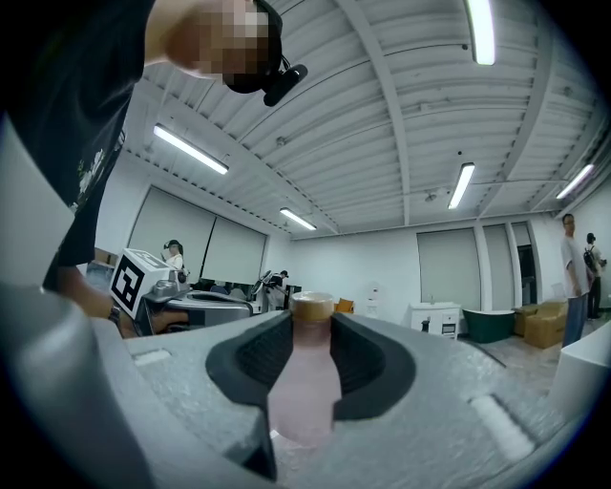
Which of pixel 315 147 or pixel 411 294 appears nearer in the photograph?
pixel 315 147

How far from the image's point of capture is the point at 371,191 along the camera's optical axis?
2.939 metres

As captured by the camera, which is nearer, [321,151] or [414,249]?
[321,151]

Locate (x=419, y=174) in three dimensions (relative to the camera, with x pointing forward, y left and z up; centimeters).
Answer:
(216.3, -212.4, 127.9)

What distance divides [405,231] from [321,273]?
3.153m

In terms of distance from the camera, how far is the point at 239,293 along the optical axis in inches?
172.25

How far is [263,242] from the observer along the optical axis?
546.0 cm

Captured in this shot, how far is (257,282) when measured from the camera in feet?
16.457

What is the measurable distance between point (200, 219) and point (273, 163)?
9.437 feet

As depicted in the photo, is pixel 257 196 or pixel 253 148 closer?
pixel 253 148

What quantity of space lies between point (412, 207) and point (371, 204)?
3.726ft

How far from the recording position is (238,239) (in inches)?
181.47

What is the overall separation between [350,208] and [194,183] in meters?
4.310

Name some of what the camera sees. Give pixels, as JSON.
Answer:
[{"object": "white cabinet", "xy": [435, 318]}, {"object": "tan cap", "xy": [312, 307]}, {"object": "pale pink bottle", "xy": [306, 386]}, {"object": "green tub", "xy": [489, 324]}]

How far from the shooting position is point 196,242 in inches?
140.29

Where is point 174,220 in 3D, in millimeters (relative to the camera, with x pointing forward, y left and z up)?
(3099, 3610, 601)

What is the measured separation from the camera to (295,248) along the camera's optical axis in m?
6.219

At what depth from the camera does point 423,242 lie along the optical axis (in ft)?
11.774
